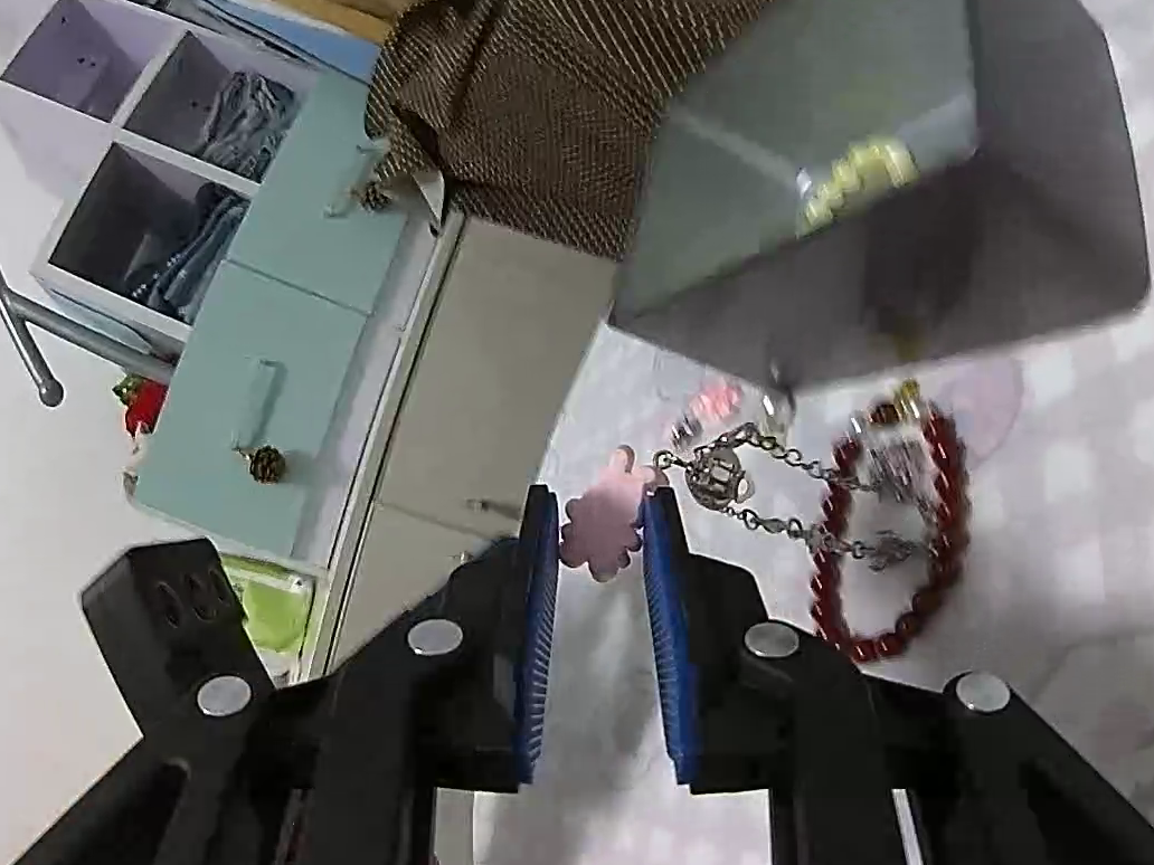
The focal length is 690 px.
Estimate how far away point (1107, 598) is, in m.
0.100
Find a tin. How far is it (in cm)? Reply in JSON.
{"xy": [879, 145], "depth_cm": 11.4}
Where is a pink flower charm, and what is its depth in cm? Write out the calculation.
Position in the image: (598, 521)
Opposite edges: (582, 567), (636, 459)
Size in pixels = √((636 - 582)² + (567 - 459)²) = 121 px
Physical size ≈ 2.4 cm
Depth = focal length · physical size / size in pixels = 690 · 2.4 / 121 = 13.7 cm
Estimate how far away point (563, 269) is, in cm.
101.7
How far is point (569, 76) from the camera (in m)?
0.697
